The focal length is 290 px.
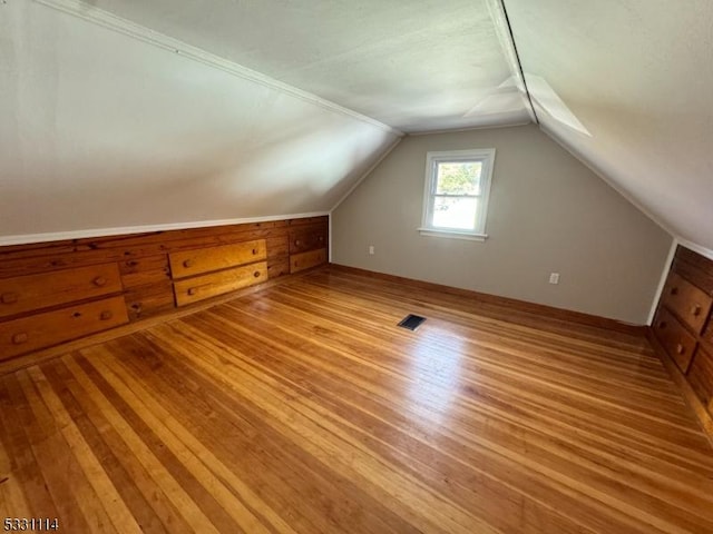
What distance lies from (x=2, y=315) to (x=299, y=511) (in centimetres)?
245

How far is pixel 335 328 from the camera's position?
9.14ft

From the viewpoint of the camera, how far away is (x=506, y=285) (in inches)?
132

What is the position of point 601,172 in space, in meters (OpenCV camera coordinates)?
(2.24, -0.86, 2.65)

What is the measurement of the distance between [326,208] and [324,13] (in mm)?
3329

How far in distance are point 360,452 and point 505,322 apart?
7.02 ft

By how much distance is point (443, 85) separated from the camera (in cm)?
193

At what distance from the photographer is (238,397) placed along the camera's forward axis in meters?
1.86

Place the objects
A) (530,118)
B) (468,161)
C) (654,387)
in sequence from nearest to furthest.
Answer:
(654,387)
(530,118)
(468,161)

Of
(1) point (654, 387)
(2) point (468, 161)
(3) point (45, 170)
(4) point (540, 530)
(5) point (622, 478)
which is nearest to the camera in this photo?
(4) point (540, 530)

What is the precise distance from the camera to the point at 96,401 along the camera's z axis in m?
1.80

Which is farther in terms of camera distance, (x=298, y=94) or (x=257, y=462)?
(x=298, y=94)

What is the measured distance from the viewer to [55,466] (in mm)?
1396

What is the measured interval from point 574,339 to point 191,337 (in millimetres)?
3475

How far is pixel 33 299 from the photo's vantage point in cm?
212

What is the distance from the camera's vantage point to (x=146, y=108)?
1585 mm

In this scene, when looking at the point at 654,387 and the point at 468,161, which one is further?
the point at 468,161

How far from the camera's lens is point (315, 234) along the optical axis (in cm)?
451

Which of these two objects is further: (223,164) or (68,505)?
(223,164)

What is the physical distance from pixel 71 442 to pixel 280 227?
9.44 feet

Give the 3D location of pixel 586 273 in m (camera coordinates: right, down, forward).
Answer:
(2.31, 0.06, 2.90)

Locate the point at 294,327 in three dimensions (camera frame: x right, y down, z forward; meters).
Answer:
(-0.60, 0.59, 2.80)

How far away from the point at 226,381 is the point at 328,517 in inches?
45.6
